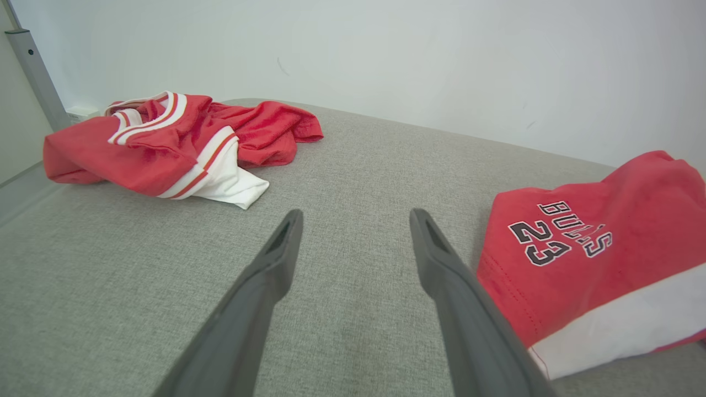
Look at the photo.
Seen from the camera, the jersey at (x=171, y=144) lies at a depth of 19.2 cm.
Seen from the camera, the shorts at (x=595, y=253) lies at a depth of 18.0 cm.
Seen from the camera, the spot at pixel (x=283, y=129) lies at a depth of 28.4 cm.
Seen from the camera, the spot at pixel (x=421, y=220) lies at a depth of 9.6 cm.
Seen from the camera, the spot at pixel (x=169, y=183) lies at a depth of 18.9 cm.
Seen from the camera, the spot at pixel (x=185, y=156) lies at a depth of 19.0 cm.
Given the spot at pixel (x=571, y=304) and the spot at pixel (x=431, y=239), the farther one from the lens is the spot at pixel (x=571, y=304).
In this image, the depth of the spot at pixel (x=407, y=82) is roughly 56.8 cm.
